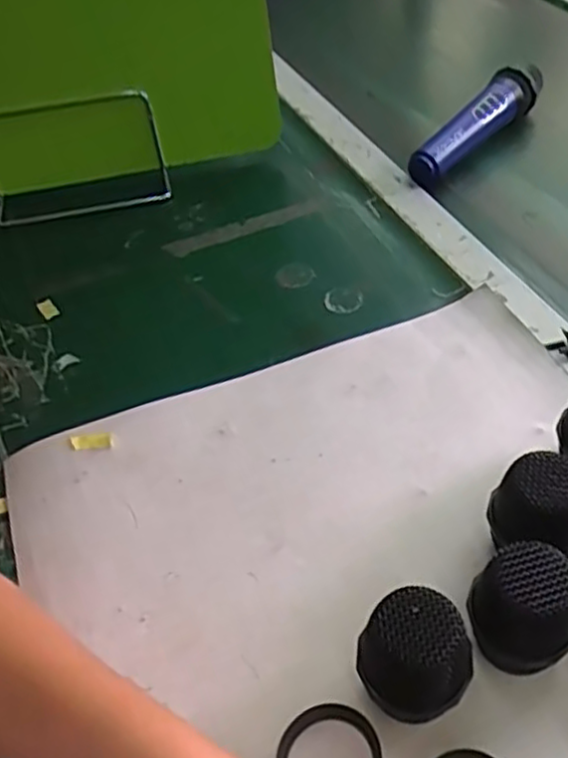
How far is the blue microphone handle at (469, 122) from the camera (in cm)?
65.7
